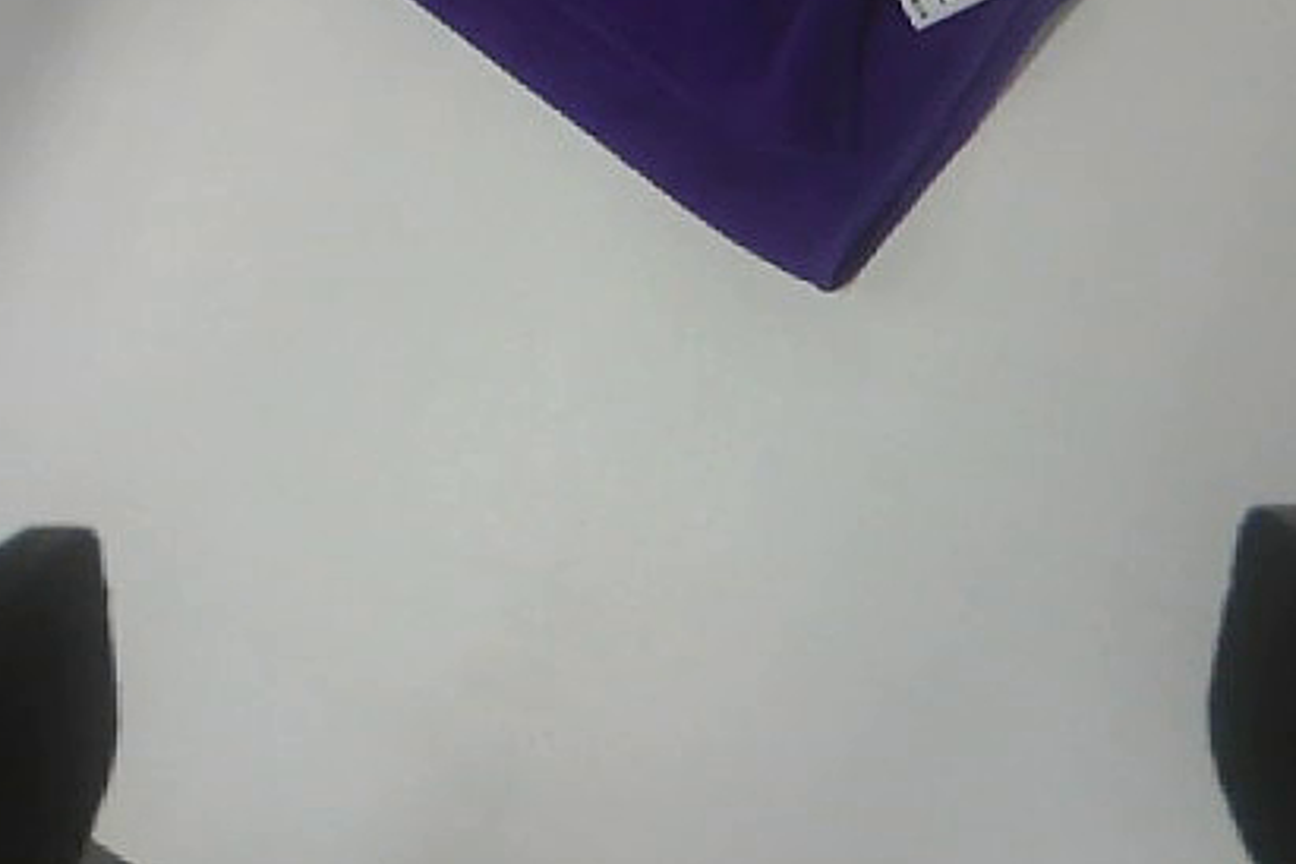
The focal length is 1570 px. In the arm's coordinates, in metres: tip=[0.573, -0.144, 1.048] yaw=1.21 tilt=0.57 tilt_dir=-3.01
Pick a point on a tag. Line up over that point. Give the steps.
Tag: pixel (931, 1)
Going straight down, the gripper lands at: (965, 487)
Error right in the picture ≈ -0.002 m
Error up in the picture ≈ 0.122 m
Picture right, in the arm's axes = (cos(yaw), sin(yaw)) = (cos(1.21), sin(1.21)) = (0.353, 0.936)
Picture up, in the arm's axes = (-sin(yaw), cos(yaw)) = (-0.936, 0.353)
Move = error right * picture right + error up * picture up = -0.002 * (0.353, 0.936) + 0.122 * (-0.936, 0.353) = (-0.115, 0.041) m
Goal = tip + move = (0.573, -0.144) + (-0.115, 0.041) = (0.458, -0.103) m
Length of the move = sqrt((-0.115)^2 + 0.041^2) = 0.122 m
Lined up already (within 0.02 m)? 0.122 >= 0.02, so no
